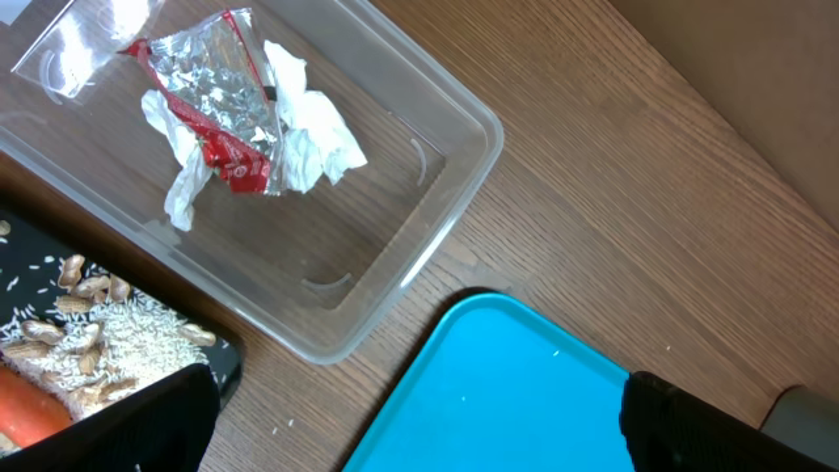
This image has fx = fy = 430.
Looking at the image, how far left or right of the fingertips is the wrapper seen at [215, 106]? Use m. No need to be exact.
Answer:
left 0.13
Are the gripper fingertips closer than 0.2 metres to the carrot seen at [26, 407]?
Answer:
no
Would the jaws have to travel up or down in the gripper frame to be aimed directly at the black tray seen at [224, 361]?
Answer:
down
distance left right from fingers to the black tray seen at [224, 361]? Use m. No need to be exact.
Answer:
left 0.15
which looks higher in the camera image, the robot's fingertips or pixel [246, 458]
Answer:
the robot's fingertips
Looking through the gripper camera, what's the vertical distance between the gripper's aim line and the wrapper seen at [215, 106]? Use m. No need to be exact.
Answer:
up 0.03
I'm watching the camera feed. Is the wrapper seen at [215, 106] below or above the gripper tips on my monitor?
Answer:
above
